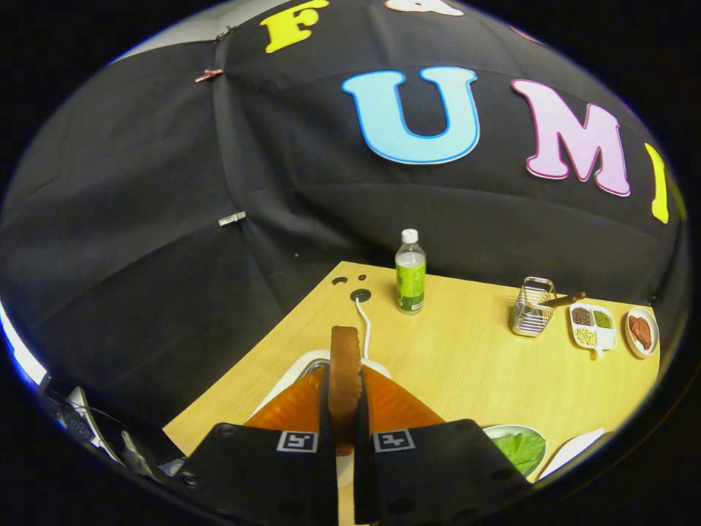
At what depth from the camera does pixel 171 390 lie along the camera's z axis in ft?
1.73

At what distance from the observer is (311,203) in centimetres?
75.0

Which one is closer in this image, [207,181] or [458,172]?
[458,172]

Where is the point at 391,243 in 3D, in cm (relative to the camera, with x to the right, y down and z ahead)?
(12.2, -6.7, 71.3)

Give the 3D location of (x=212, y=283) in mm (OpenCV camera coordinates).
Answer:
(-457, 72, 697)

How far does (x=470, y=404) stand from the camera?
11.78 inches

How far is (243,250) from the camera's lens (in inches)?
31.44

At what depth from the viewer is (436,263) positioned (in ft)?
2.23

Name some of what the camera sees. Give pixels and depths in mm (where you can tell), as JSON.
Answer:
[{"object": "wire basket", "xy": [532, 306]}, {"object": "white toaster", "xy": [303, 367]}, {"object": "green label", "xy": [411, 272], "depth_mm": 479}, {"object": "wooden table", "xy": [456, 364], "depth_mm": 385}, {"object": "pale plate", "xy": [505, 429]}]

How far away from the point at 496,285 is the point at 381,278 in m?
0.34

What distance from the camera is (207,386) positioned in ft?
2.13

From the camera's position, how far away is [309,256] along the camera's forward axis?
88.6cm

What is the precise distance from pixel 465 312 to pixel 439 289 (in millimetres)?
114

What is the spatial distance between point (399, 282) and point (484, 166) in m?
0.39

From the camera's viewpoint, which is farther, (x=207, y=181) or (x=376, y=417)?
(x=207, y=181)

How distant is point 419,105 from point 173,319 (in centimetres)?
96.3

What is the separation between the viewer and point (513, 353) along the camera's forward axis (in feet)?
1.21

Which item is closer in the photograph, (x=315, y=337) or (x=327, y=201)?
(x=315, y=337)
